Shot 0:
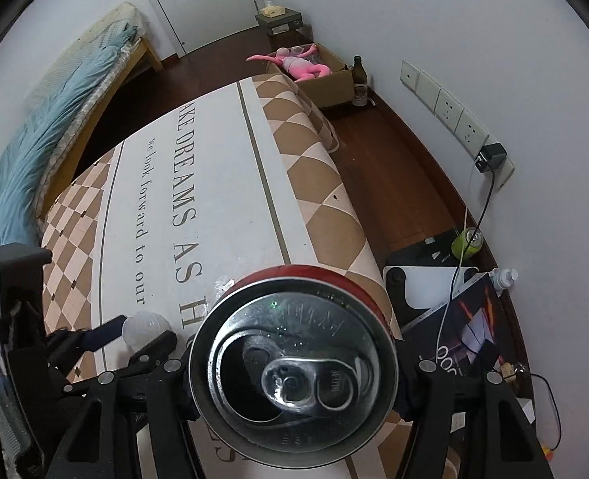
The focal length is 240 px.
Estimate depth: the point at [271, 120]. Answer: 262 millimetres
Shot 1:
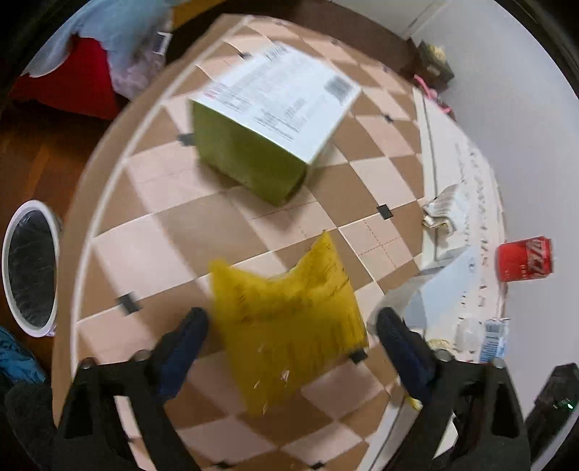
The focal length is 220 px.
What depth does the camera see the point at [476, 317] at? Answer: 181 millimetres
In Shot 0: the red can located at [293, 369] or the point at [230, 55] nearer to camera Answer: The red can located at [293, 369]
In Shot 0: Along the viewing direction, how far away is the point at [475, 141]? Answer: 417 millimetres
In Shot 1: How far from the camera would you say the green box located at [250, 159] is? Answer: 94 millimetres
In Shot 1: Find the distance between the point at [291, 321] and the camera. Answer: 122 millimetres
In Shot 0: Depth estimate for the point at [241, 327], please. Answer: 79 millimetres
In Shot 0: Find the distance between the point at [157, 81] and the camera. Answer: 1514 millimetres
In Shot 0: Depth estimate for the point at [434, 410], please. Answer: 49 millimetres
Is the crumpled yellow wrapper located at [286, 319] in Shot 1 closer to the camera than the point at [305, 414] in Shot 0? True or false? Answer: False
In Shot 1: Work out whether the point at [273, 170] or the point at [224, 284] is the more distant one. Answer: The point at [224, 284]
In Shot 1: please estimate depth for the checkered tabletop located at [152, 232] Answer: 107 millimetres
